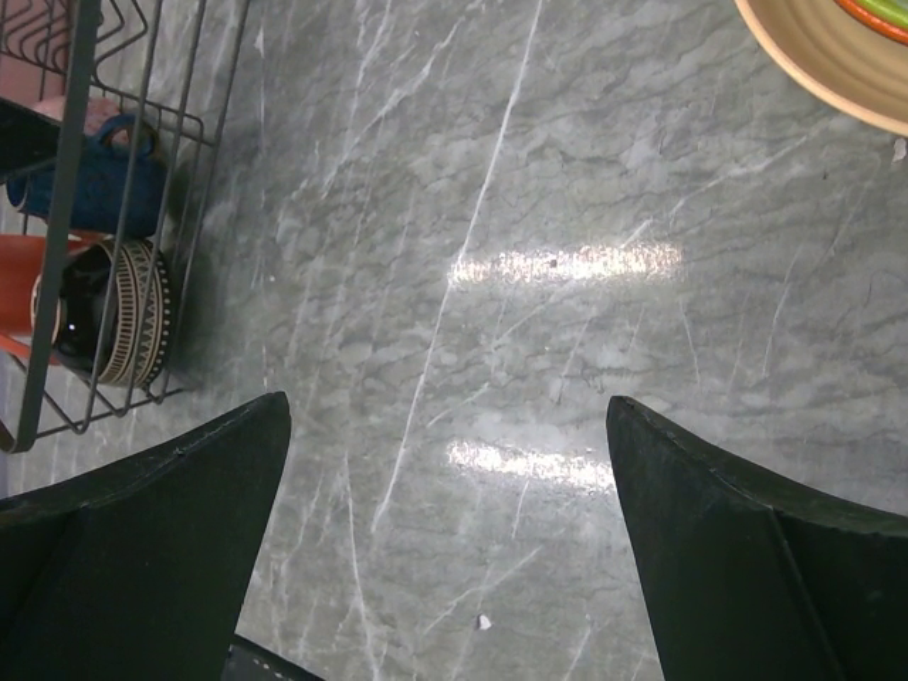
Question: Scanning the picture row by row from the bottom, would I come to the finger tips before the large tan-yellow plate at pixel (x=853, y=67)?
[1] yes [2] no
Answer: [1]

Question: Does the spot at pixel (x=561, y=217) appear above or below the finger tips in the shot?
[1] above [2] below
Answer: [1]

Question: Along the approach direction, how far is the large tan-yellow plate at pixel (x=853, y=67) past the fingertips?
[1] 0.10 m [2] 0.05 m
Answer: [1]

